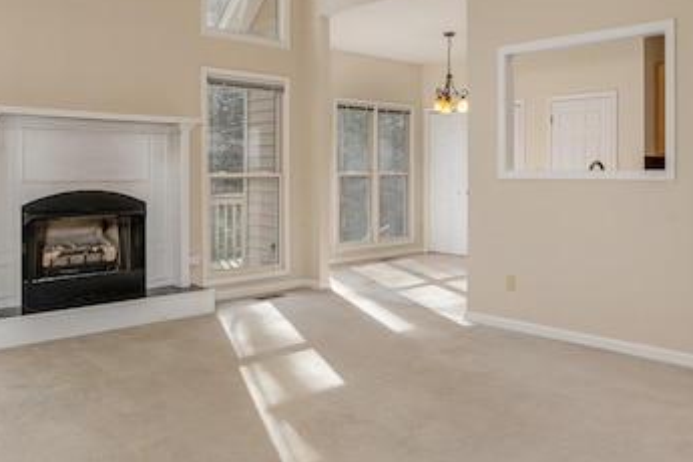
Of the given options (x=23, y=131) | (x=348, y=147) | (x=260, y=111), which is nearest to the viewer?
(x=23, y=131)

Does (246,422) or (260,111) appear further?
(260,111)

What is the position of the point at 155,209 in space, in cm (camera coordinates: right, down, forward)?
(-167, -20, 543)

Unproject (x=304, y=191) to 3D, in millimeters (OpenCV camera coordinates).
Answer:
(-450, -437, 6599)

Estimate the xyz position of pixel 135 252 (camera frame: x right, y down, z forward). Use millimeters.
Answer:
(-1752, 156, 5204)

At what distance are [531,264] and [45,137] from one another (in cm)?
385

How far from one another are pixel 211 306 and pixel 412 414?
2711 mm

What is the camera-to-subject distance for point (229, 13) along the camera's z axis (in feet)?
19.5

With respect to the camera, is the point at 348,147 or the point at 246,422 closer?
the point at 246,422

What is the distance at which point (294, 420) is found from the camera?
318cm

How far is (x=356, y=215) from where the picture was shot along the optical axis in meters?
8.72

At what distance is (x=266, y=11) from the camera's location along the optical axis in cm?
626

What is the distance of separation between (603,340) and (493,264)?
38.4 inches

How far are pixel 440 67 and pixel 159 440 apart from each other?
23.8ft

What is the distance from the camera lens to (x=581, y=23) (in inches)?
168

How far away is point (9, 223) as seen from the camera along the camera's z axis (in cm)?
467

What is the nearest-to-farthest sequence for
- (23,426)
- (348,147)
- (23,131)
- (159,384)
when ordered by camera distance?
(23,426), (159,384), (23,131), (348,147)

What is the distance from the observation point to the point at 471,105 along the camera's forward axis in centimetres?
500

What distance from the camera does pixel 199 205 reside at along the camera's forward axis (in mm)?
5767

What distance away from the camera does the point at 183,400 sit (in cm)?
346

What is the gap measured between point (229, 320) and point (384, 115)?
4616 millimetres

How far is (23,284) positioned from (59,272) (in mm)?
285

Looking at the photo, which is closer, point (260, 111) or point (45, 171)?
point (45, 171)
